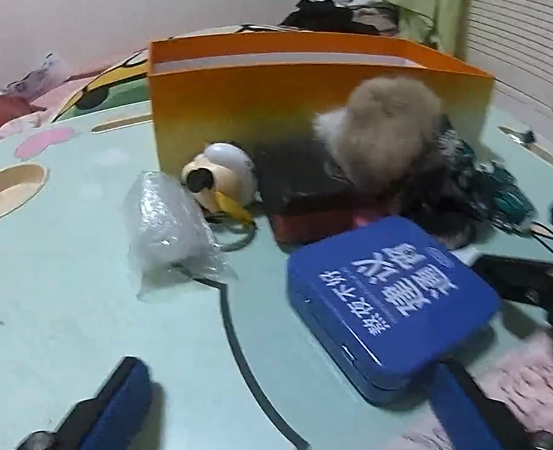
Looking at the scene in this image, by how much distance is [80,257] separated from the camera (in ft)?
0.562

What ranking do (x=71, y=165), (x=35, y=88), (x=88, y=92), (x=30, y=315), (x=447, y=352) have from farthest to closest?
1. (x=35, y=88)
2. (x=88, y=92)
3. (x=71, y=165)
4. (x=30, y=315)
5. (x=447, y=352)

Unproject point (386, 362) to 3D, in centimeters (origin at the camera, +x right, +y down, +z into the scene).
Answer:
(3.3, 4.1, 10.5)

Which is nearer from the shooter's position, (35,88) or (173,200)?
(173,200)

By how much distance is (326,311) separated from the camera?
125 millimetres

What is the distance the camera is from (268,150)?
0.651 ft

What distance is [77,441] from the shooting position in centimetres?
6.6

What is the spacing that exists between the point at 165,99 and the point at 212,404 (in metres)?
0.157

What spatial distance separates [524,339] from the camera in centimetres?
13.2

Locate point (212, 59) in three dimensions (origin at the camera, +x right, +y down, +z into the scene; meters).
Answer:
(-0.057, -0.148, 0.308)

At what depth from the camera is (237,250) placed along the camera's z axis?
176 mm

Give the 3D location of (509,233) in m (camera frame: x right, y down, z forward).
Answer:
(0.138, 0.002, 0.192)

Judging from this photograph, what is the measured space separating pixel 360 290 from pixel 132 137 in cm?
23.9

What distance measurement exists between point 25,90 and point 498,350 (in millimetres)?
1541

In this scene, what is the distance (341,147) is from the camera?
19.1 cm

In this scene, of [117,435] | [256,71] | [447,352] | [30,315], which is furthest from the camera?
[256,71]

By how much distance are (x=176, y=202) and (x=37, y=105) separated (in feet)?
4.069

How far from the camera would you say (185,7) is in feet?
4.253

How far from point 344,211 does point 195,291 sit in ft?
0.257

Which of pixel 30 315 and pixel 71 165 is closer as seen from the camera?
pixel 30 315

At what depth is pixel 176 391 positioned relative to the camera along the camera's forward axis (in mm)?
118

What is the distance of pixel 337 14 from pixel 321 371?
1431mm

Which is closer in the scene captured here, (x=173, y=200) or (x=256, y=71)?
(x=173, y=200)
